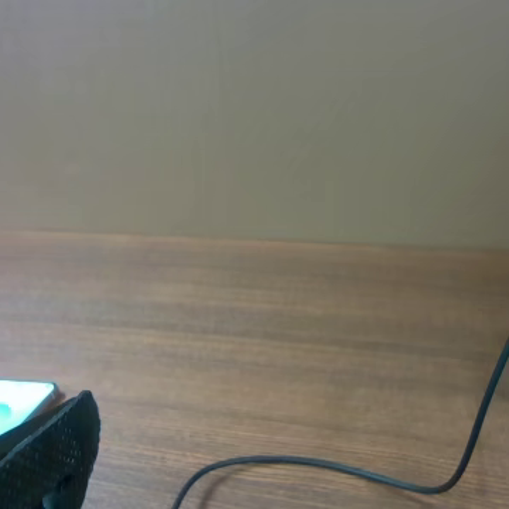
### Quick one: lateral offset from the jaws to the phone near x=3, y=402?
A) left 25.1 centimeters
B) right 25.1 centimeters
A)

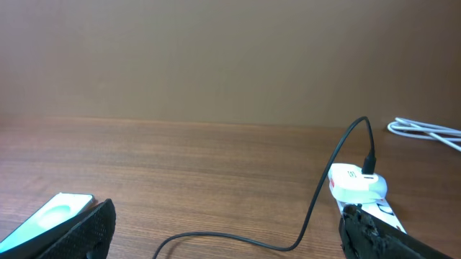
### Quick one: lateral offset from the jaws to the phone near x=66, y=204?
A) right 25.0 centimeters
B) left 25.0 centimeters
B)

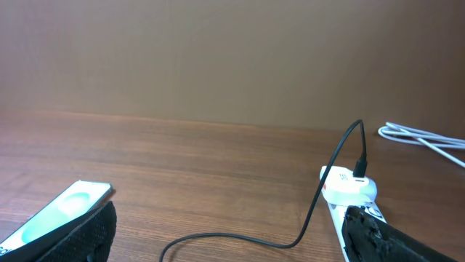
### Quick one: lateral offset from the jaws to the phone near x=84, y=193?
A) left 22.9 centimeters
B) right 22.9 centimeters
A)

